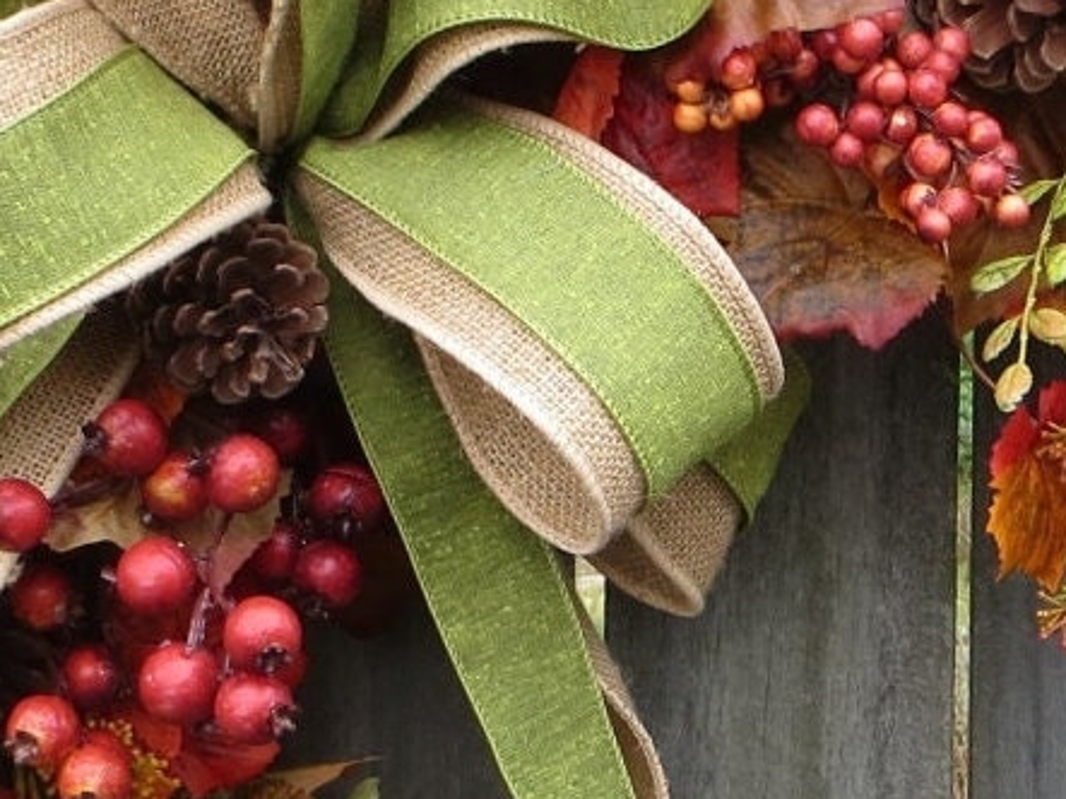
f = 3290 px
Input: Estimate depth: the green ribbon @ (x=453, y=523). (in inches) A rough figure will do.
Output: 31 inches.
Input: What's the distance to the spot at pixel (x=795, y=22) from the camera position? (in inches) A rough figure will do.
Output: Looks like 30 inches.
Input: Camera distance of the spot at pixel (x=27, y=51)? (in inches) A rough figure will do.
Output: Around 29 inches.
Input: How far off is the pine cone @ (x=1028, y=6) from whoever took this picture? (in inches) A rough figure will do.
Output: Approximately 30 inches.
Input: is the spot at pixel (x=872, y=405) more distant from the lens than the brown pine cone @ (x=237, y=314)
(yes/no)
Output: Yes.
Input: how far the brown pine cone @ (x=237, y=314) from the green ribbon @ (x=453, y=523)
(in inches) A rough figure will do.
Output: 3 inches or so.
